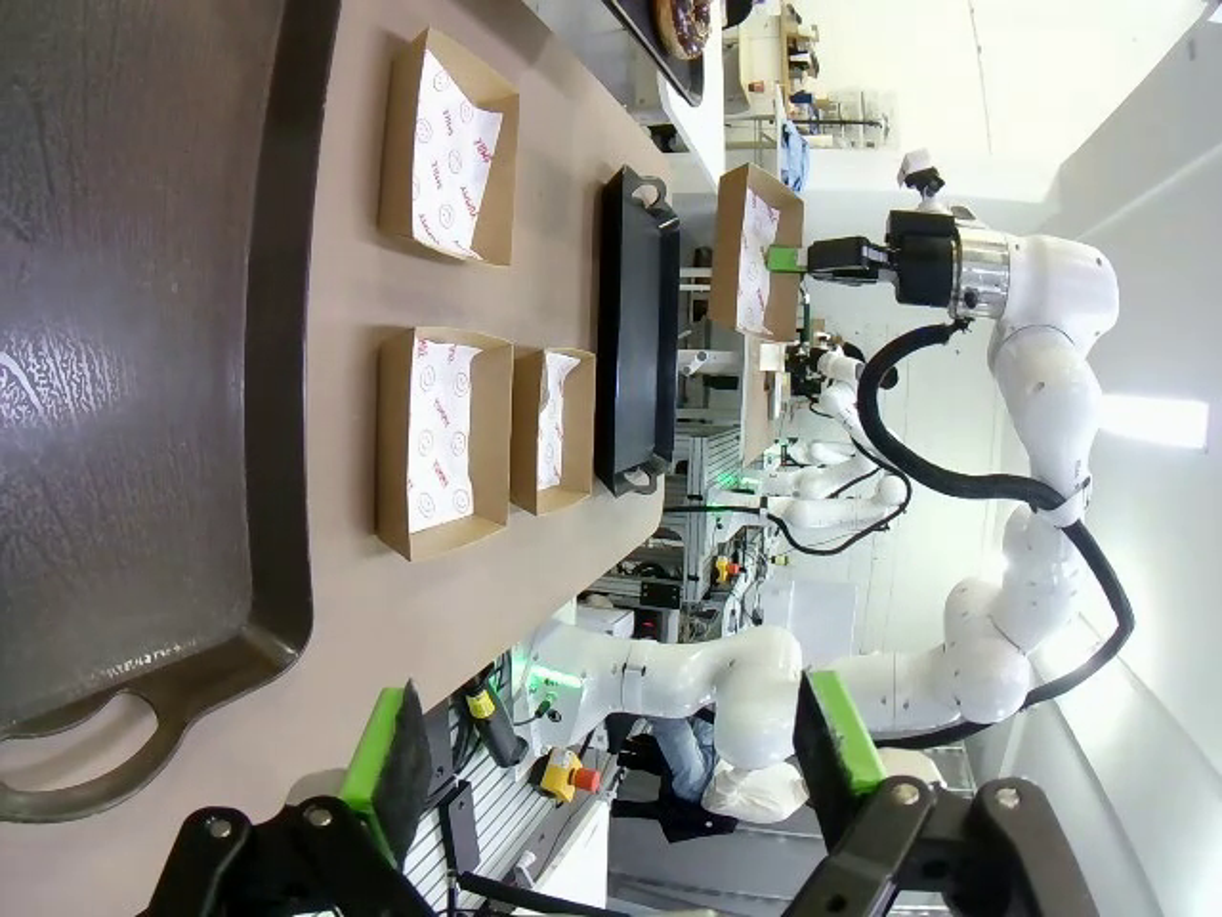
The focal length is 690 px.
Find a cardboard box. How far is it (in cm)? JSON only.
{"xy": [493, 362], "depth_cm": 52.3}
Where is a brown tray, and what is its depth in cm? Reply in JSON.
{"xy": [159, 161], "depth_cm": 23.4}
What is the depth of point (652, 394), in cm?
98.3
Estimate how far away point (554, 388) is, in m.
0.66
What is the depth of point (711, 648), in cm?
99.3
